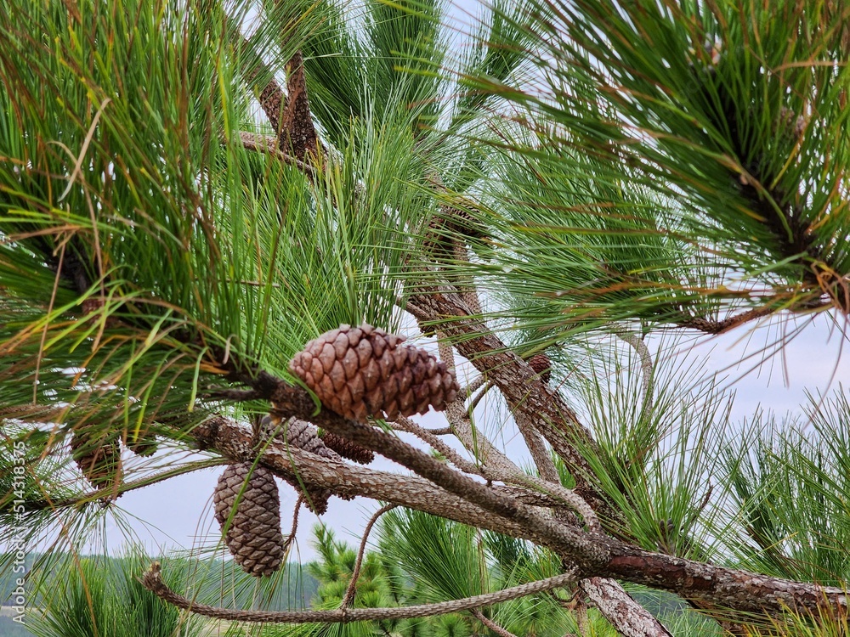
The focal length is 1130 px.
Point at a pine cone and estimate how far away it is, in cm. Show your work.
Position in the image: (372, 374)
Opposite edges: (292, 358), (457, 391)
Size in pixels = √((457 - 292)² + (391 - 358)²) = 168 px
Physical size ≈ 10.5 cm
Distance = focal length × physical size / size in pixels = 1130 × 10.5 / 168 = 70.6 cm
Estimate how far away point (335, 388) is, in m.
0.697
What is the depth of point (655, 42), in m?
0.599
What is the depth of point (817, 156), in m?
0.662
